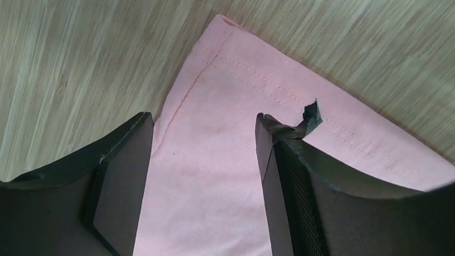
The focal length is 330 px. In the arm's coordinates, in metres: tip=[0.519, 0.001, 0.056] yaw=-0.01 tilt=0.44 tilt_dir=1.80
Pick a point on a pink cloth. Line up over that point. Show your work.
Pink cloth: at (203, 233)
Where the gripper would land: (210, 91)
Error right in the picture ≈ -0.005 m
Error up in the picture ≈ -0.123 m
Picture right, in the arm's axes = (cos(yaw), sin(yaw)) = (cos(-0.01), sin(-0.01)) = (1.000, -0.010)
Picture up, in the arm's axes = (-sin(yaw), cos(yaw)) = (0.010, 1.000)
Move = error right * picture right + error up * picture up = -0.005 * (1.000, -0.010) + (-0.123) * (0.010, 1.000) = (-0.006, -0.123) m
New position = tip + move = (0.519, 0.001) + (-0.006, -0.123) = (0.513, -0.122) m
Length of the move = sqrt((-0.006)^2 + (-0.123)^2) = 0.123 m
Already lined up (within 0.02 m)? 0.123 >= 0.02, so no
